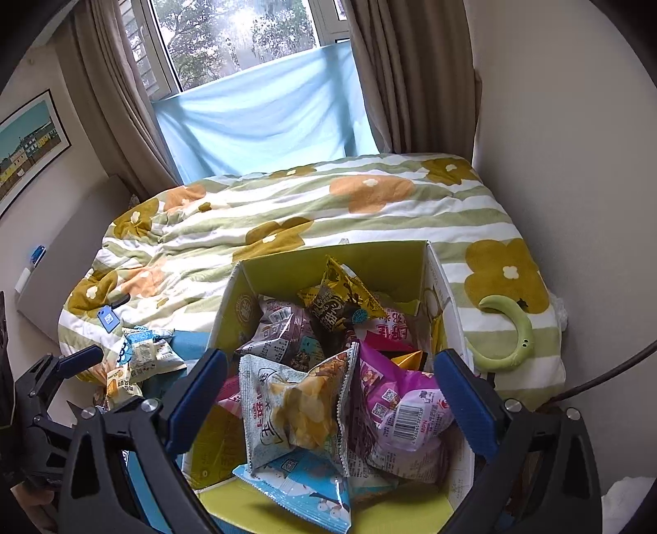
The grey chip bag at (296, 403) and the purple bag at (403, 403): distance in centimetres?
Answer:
7.7 centimetres
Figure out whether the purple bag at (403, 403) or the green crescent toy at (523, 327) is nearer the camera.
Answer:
The purple bag
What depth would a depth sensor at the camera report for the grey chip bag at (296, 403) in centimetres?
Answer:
16.5 centimetres
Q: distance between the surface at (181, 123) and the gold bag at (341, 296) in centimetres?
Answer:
153.1 centimetres
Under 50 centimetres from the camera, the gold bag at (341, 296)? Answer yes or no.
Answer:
Yes
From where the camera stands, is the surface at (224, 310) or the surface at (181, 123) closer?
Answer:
The surface at (224, 310)
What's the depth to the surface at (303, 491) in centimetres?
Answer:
14.3 centimetres
